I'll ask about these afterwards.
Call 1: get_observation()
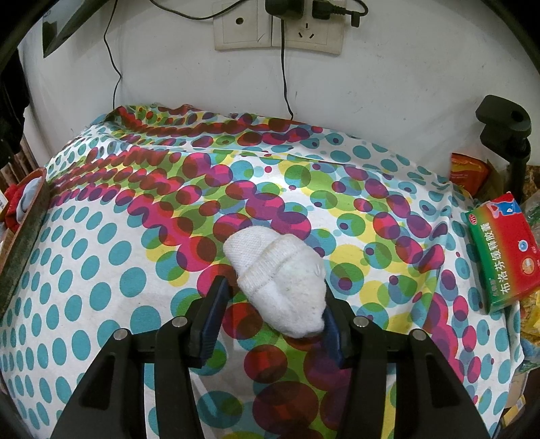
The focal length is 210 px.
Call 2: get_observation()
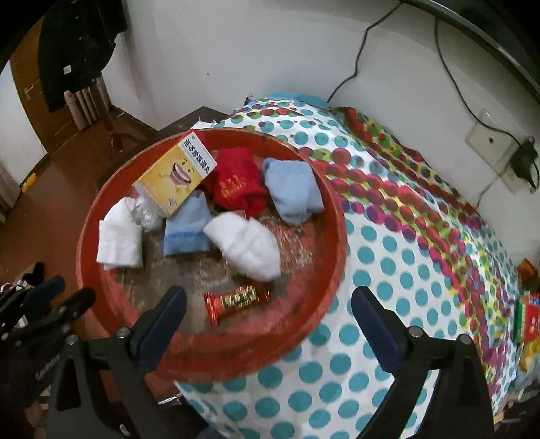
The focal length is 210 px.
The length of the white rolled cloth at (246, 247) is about 71 mm.
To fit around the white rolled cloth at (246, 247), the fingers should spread 44 mm.
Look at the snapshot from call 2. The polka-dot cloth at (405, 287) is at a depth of 218 mm.
